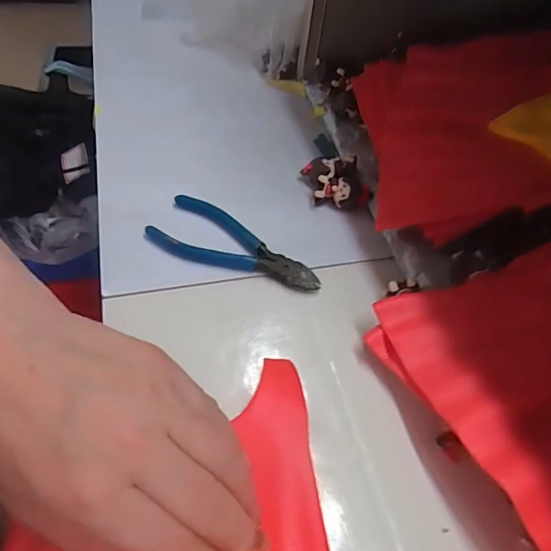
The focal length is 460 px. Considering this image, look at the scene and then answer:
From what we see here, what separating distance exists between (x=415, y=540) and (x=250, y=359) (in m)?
0.129

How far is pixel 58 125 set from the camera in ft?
1.995

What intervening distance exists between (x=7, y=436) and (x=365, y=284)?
235mm

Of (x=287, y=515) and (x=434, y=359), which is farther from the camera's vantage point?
(x=434, y=359)

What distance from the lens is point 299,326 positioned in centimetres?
29.9

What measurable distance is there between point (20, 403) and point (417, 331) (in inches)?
8.00

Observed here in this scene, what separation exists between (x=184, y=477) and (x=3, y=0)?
284.1 cm

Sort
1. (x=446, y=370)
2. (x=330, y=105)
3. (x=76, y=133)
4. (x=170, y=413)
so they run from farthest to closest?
(x=76, y=133)
(x=330, y=105)
(x=446, y=370)
(x=170, y=413)

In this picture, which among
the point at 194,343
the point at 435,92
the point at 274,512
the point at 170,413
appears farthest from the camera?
the point at 435,92

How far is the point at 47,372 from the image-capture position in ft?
0.556

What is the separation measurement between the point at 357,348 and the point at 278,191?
0.522ft

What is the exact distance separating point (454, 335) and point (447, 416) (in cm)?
5.1

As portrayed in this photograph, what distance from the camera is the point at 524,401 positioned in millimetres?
233

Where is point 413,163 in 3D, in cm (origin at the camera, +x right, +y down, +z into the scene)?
(10.3, -8.3, 33.9)

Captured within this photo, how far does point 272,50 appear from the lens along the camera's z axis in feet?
1.566

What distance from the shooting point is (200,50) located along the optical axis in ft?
1.685

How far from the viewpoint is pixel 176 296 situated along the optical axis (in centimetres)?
30.5

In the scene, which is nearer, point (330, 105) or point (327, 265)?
point (327, 265)

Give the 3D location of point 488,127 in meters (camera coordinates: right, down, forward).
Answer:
(0.159, -0.111, 0.341)

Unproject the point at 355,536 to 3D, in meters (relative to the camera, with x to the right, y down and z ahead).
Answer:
(0.039, 0.128, 0.224)

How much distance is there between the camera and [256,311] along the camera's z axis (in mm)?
302

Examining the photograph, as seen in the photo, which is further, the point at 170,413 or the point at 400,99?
the point at 400,99

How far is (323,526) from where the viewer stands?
22.4 cm
